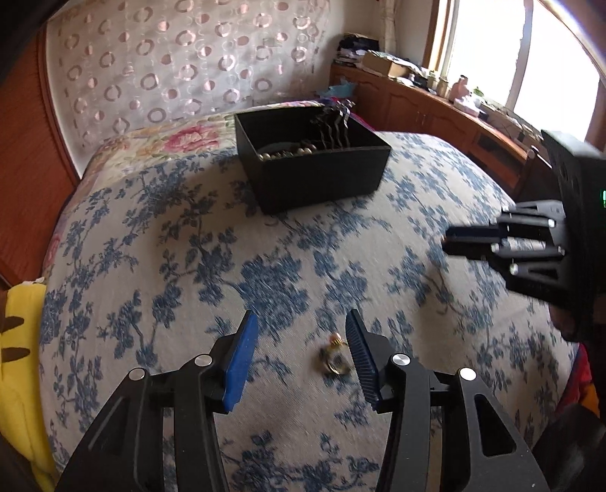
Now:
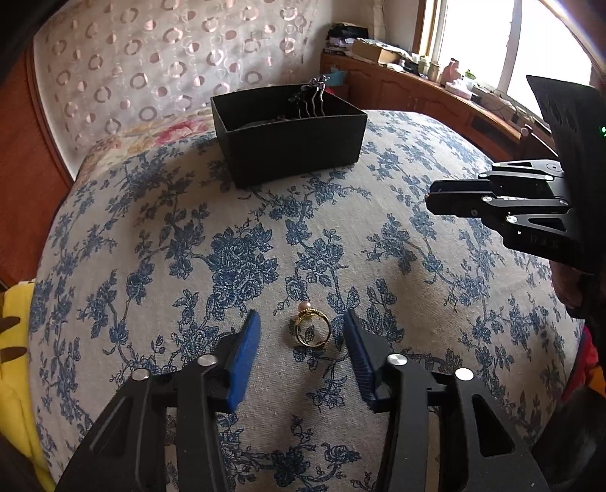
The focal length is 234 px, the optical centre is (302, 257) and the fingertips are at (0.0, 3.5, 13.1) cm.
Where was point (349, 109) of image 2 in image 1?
[372, 138]
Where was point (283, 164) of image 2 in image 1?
[310, 193]
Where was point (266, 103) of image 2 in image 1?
[289, 124]
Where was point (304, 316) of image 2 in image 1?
[334, 346]
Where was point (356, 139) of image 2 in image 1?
[378, 171]
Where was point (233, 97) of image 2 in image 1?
[256, 116]
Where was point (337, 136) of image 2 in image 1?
[362, 168]
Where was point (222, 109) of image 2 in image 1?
[248, 128]
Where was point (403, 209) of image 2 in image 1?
[419, 241]
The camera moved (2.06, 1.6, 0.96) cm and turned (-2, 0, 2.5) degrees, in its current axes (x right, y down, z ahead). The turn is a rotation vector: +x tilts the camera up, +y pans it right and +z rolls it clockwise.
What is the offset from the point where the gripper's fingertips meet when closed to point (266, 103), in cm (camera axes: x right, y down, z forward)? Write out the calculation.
In image 1: (289, 124)
Lens distortion: too large to triangulate
Depth ≈ 23.7 cm
Right of the camera ≈ -4.5 cm
Down from the camera ≈ -18.9 cm
Offset = (right, down, depth) - fingertips = (-4.5, -18.9, 23.7) - (0.0, 3.5, 13.1) = (-4.5, -22.4, 10.6) cm
Would closing now pinch that exact spot? no
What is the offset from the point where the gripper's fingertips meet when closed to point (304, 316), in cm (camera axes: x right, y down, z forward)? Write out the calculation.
In image 1: (334, 346)
Lens distortion: small
Corrected for the turn = (334, 346) rotated by (2, 0, -2.5) degrees = (337, 335)
Parallax in x = 337 - 304 = 33 px
Pixels from centre = 337 - 302 = 35 px
Depth = (focal length × move right - pixels from centre × move ahead) / parallax = (234 × 2.06 - 35 × 0.96) / 33 = (482.04 - 33.6) / 33 = 448.44 / 33 = 13.6 cm
Right of the camera = (x - centre x) × depth / focal length = (304 - 302) × 13.6 / 234 = 0.1 cm
Down from the camera = (y - centre y) × depth / focal length = (316 - 257) × 13.6 / 234 = 3.4 cm
Offset = (right, down, depth) - fingertips = (0.1, 3.4, 13.6) - (0.0, 3.5, 13.1) = (0.1, -0.1, 0.5) cm
Would closing now pinch that exact spot? maybe
